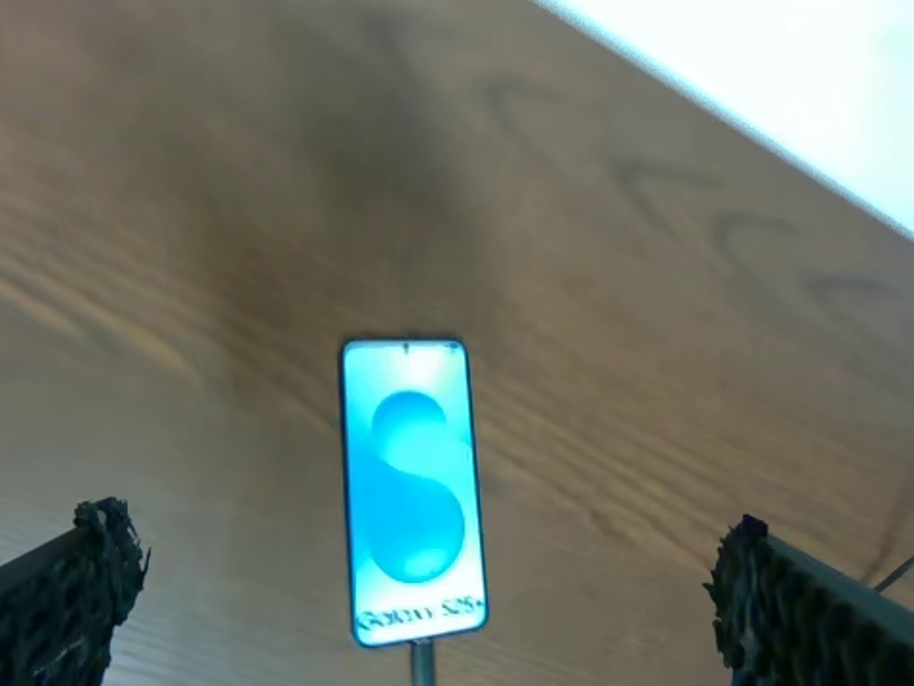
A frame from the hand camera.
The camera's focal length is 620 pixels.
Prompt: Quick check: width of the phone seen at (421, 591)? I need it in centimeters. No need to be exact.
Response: approx. 7 cm

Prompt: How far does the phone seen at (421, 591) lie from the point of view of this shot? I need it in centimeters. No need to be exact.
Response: approx. 32 cm

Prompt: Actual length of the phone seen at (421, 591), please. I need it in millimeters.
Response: approx. 157 mm

